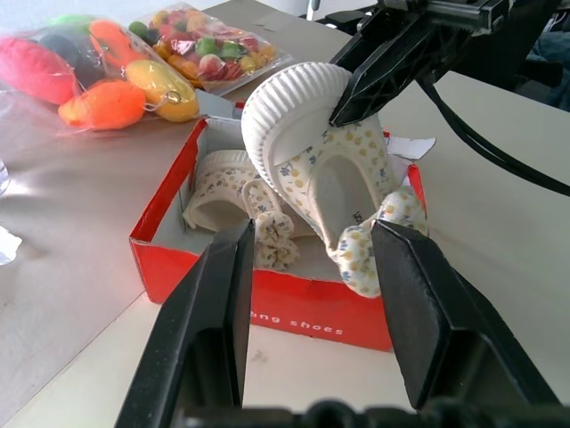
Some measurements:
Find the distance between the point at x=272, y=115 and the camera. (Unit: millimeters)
163 mm

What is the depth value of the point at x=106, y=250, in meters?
0.272 m

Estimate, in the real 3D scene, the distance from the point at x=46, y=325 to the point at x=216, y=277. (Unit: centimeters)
22.7 cm

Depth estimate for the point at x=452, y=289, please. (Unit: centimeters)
6.6 cm

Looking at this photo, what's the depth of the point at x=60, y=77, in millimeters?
323 mm

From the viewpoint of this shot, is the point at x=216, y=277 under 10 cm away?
Yes

